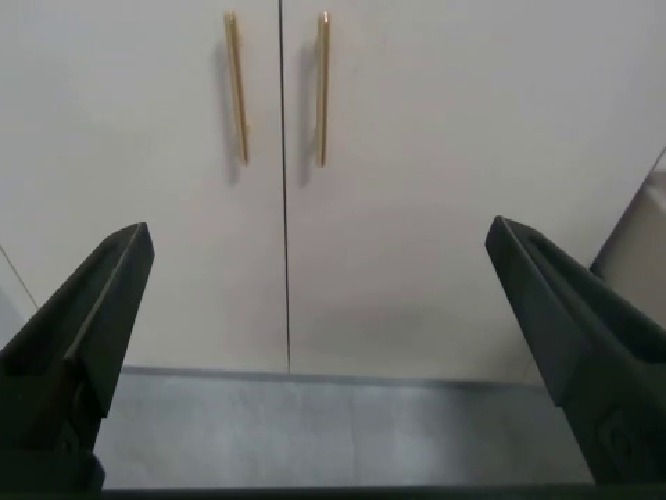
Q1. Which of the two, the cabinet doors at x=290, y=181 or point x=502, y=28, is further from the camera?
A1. Seen from the camera, of the cabinet doors at x=290, y=181 and point x=502, y=28 the further one is the cabinet doors at x=290, y=181.

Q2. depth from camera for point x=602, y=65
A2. The depth of point x=602, y=65 is 445 mm.

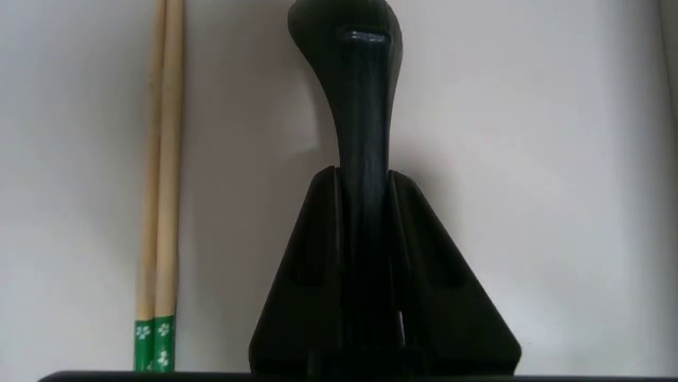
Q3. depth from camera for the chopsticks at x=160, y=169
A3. The depth of the chopsticks at x=160, y=169 is 146 mm.

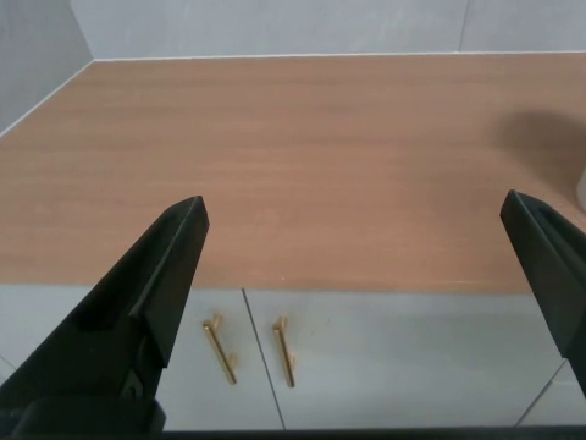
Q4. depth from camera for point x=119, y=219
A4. The depth of point x=119, y=219 is 487 mm.

